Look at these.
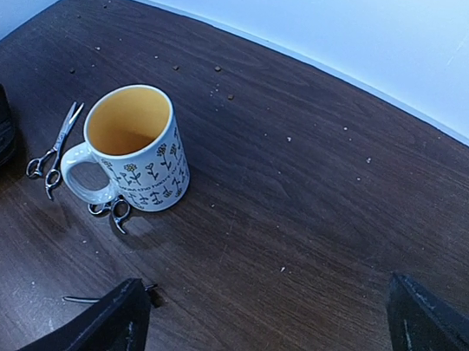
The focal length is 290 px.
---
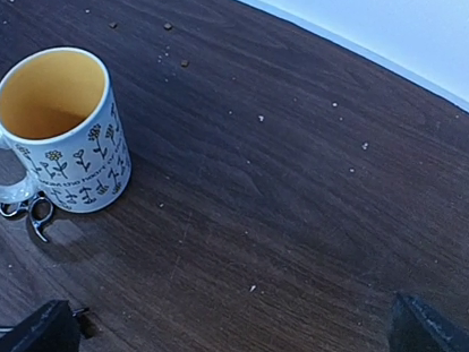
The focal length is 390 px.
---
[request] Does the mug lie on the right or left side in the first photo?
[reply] left
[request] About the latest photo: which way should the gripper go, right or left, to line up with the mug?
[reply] left
